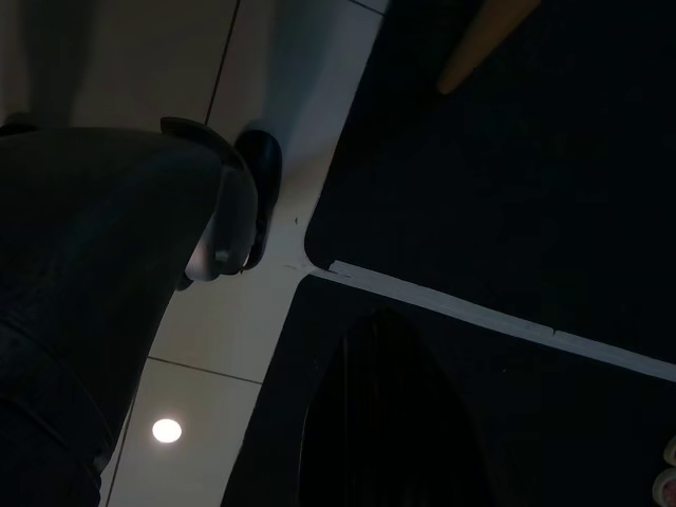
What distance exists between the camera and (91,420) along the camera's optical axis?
9.5cm

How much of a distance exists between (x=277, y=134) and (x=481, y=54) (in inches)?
10.89

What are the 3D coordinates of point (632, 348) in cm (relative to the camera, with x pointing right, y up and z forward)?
(54.7, -19.2, 77.5)

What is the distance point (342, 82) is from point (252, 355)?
0.433 metres

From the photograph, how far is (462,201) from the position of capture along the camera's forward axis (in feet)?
2.115

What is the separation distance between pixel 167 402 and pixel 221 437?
0.109m

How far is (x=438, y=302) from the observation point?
68.9 cm

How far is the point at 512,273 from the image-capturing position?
0.691 meters

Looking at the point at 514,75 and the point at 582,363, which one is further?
the point at 582,363

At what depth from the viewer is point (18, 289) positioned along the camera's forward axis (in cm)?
10.7

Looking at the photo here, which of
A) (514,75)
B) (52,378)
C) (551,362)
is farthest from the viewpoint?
(551,362)

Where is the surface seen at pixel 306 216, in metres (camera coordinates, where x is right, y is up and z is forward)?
(-0.042, 0.042, 0.624)

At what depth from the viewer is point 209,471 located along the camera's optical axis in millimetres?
730

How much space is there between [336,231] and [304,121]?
0.163m

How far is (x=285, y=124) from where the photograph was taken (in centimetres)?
58.5

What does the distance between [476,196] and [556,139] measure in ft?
0.477

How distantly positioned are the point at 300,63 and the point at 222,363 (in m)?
0.465

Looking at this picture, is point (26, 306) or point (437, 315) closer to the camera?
point (26, 306)

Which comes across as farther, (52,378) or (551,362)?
(551,362)

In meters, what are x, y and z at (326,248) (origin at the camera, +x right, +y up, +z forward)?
(-0.013, -0.006, 0.641)

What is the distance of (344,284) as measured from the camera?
661 millimetres

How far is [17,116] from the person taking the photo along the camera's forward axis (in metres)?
0.549

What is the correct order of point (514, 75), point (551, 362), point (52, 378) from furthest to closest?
1. point (551, 362)
2. point (514, 75)
3. point (52, 378)
